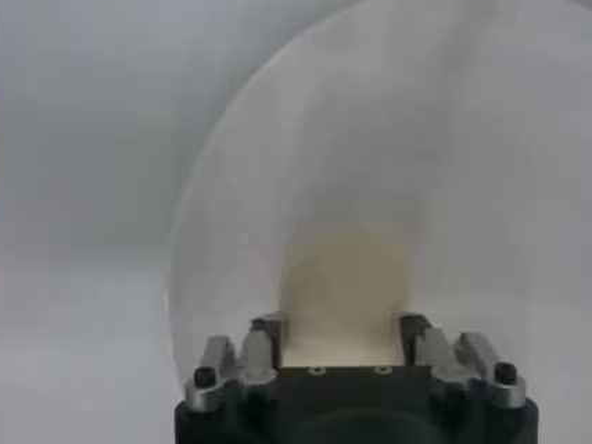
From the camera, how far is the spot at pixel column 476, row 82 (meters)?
0.242 m

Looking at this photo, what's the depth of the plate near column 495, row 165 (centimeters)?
24.9 cm

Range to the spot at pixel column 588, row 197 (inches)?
10.0 in

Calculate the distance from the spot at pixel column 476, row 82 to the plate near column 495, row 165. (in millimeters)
47 mm

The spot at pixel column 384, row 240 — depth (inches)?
9.6 in

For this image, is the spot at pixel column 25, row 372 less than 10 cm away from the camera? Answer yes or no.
no

